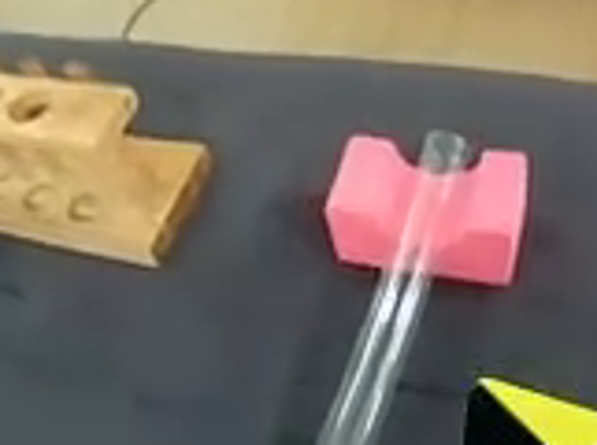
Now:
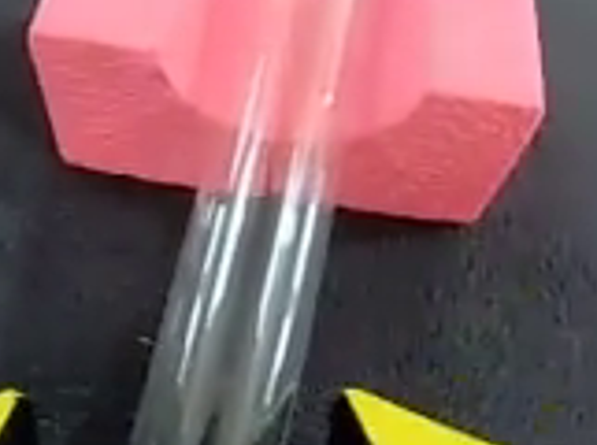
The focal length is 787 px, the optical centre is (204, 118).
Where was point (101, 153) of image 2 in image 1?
[355, 256]
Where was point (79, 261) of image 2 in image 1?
[343, 298]
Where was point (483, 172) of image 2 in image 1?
[504, 260]
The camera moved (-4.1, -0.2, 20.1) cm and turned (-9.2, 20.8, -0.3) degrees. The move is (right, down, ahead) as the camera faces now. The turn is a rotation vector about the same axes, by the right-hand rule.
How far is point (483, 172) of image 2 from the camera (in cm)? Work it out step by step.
In image 1: (504, 260)
Lens distortion: too large to triangulate
Depth by eye ≈ 12.6 cm
